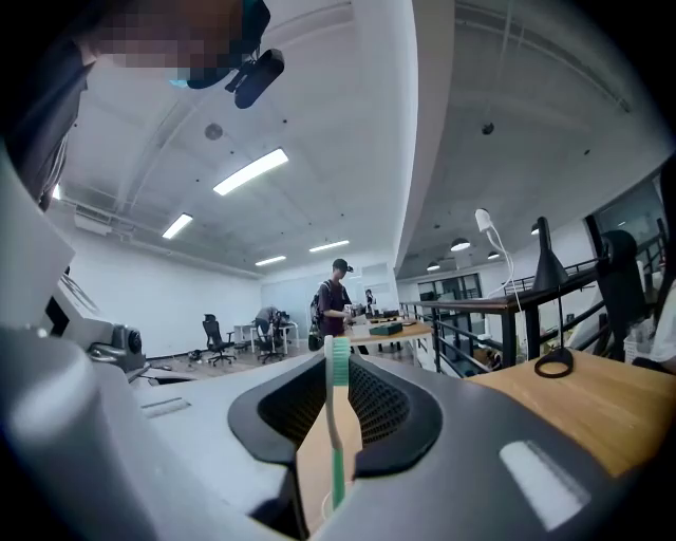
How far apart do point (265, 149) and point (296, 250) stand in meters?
3.775

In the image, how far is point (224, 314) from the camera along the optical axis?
14.578 ft

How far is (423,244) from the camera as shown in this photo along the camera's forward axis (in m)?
5.194

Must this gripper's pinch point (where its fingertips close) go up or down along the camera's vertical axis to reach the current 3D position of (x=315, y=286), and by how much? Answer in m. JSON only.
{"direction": "down", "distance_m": 0.384}

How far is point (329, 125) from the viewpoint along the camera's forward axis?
68.54 inches

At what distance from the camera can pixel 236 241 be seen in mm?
4534

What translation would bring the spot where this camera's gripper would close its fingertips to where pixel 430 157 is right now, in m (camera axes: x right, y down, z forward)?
(0.742, -0.965, 0.884)

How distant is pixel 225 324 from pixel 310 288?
3.006 metres

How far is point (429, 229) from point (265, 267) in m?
5.848

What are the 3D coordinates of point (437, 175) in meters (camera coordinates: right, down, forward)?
(1.959, -1.903, 2.522)

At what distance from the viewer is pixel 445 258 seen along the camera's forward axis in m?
4.589

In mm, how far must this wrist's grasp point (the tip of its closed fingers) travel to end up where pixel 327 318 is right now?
2116

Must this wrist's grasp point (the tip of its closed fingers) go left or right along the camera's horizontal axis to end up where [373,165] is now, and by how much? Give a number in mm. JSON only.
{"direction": "right", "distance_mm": 665}

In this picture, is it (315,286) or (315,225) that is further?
(315,286)

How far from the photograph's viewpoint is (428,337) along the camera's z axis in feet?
4.079

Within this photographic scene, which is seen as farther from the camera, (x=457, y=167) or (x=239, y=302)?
(x=239, y=302)

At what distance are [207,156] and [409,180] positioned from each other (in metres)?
2.903

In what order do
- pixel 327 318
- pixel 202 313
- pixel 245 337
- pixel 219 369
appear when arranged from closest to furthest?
1. pixel 327 318
2. pixel 219 369
3. pixel 202 313
4. pixel 245 337

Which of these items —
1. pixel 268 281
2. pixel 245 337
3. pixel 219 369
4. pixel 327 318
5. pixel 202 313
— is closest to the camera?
pixel 327 318

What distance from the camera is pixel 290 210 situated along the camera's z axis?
3604 mm

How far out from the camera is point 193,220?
309.2cm

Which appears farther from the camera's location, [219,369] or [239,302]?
[239,302]

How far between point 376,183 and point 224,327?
5787 millimetres

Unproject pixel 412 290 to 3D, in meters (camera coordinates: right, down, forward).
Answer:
(2.408, 0.526, 4.811)

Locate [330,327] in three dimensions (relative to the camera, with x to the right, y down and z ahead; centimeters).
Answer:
(-9.6, 73.2, 212.3)

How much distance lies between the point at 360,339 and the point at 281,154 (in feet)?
6.730

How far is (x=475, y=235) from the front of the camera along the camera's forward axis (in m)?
4.520
